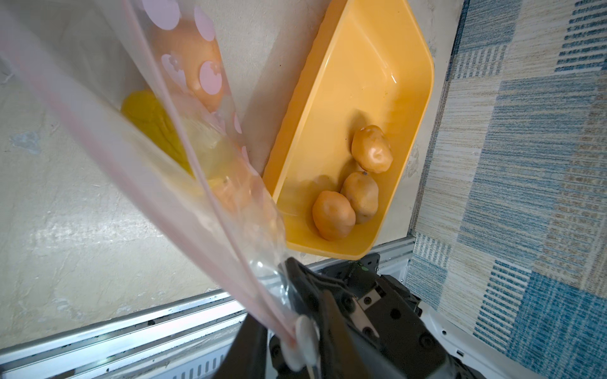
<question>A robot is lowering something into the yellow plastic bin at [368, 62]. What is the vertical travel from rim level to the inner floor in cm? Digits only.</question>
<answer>6.8</answer>
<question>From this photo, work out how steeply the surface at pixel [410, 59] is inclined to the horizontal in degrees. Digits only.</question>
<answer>83</answer>
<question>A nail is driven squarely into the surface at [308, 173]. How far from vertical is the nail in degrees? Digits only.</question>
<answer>1</answer>
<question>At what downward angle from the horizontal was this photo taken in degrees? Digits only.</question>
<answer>49</answer>
